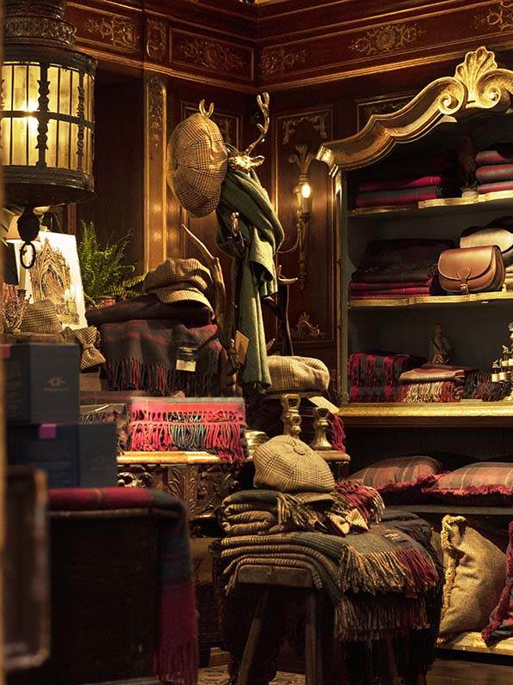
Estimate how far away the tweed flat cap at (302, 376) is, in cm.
473.8
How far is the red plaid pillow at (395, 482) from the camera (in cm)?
538.7
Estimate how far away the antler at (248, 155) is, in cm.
459.0
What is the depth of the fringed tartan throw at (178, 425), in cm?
405.9
